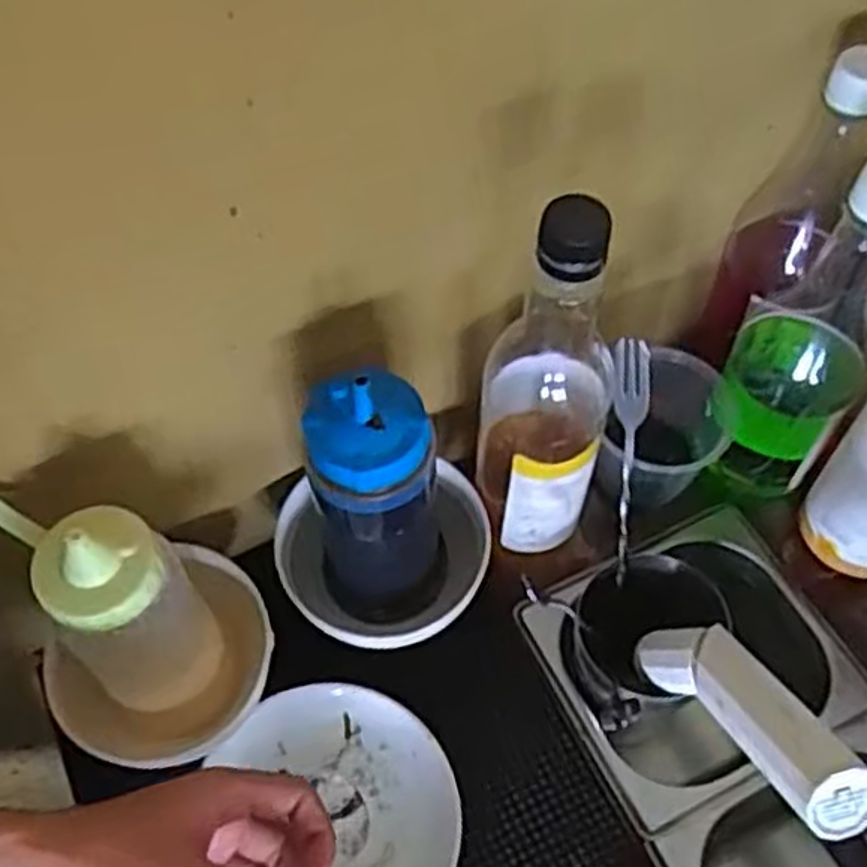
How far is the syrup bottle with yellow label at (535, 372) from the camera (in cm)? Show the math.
Endpoints: (561, 195), (532, 554)
Real span ≈ 19.1 cm
Span in pixels = sqrt((561 - 532)^2 + (554 - 195)^2) = 360 px
Focal length ≈ 960 px
Depth = focal length * real span / span in pixels = 960 * 19.1 / 360 = 50.9 cm
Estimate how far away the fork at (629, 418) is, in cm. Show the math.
Endpoints: (623, 336), (623, 583)
Real span ≈ 13.9 cm
Span in pixels = 583 - 336 = 247 px
Depth = focal length * real span / span in pixels = 960 * 13.9 / 247 = 54.0 cm
